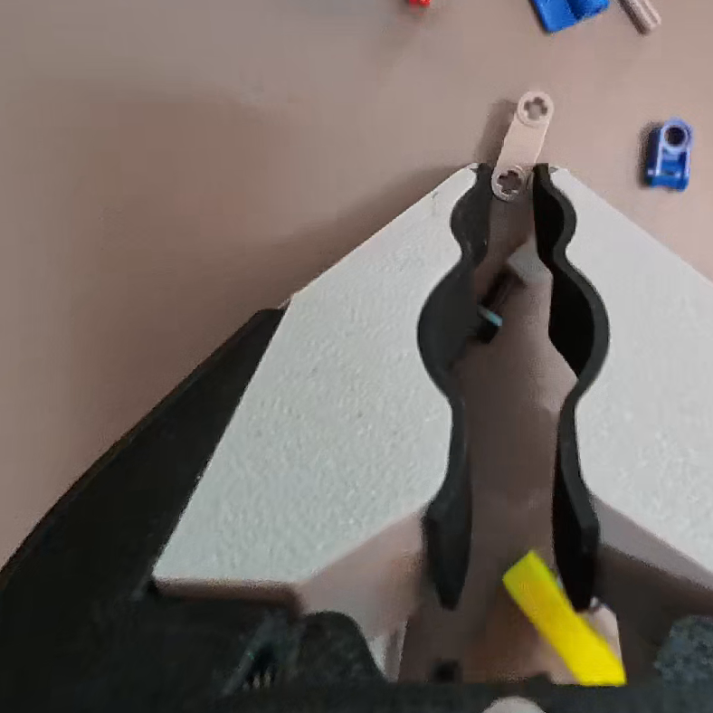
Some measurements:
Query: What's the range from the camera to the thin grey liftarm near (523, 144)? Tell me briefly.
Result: That's 5.9 in.
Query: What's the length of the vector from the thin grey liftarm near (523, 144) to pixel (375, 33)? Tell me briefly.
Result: Approximately 1.6 in.
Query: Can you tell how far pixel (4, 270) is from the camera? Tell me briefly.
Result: 6.7 in.
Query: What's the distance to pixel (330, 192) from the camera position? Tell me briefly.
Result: That's 6.3 in.
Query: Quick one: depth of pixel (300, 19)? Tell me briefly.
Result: I'd say 6.1 in.
